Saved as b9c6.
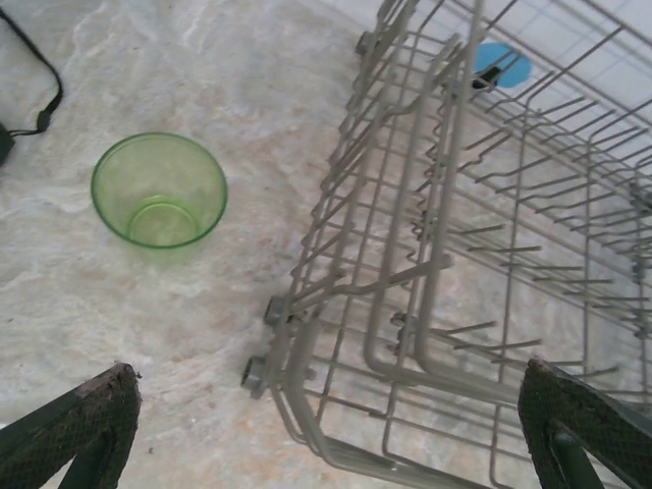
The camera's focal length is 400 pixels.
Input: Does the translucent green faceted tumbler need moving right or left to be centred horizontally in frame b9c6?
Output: Right.
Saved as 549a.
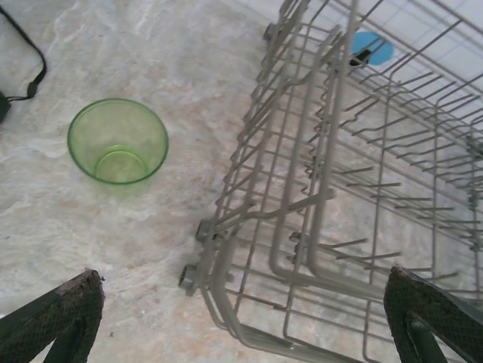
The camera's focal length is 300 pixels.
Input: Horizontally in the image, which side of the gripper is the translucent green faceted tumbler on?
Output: Left.
